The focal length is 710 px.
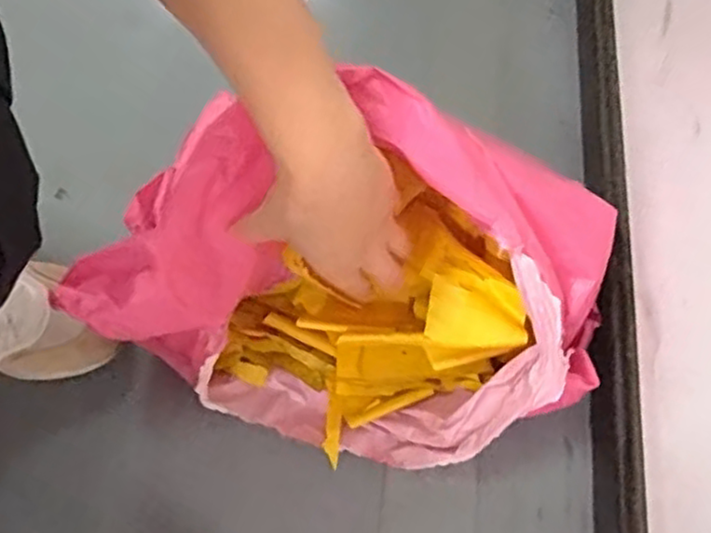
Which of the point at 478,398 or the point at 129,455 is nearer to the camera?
the point at 478,398

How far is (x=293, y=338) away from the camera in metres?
0.582

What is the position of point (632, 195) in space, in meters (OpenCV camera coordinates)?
(0.229, -0.059, 0.581)

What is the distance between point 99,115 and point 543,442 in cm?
46.2

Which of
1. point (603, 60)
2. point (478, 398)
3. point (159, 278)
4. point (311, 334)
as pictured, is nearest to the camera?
point (159, 278)

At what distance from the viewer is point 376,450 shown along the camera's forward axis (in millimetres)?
557

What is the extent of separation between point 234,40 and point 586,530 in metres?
0.448

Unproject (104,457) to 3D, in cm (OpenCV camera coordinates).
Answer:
(-20.5, 15.6, 58.4)

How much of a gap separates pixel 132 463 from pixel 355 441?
0.606 feet

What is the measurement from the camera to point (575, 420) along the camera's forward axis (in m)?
0.568

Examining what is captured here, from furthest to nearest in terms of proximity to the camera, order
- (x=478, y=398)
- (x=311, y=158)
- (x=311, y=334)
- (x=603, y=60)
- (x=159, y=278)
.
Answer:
(x=603, y=60) > (x=311, y=334) > (x=478, y=398) > (x=159, y=278) > (x=311, y=158)

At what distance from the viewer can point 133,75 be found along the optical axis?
0.612 metres

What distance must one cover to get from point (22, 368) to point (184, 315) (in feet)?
0.608

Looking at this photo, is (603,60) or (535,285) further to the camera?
(603,60)

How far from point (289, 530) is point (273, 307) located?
178 millimetres

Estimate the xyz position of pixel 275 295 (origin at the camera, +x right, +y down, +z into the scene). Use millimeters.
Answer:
(-69, 25, 609)

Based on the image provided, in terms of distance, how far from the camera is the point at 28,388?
59.7 cm

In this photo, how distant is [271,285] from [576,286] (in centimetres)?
24.9

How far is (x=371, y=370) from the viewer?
1.892 feet

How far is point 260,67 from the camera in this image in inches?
13.58

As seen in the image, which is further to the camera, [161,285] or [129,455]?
[129,455]

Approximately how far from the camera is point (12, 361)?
56.4 centimetres

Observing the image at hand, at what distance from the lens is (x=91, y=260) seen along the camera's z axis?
17.97 inches
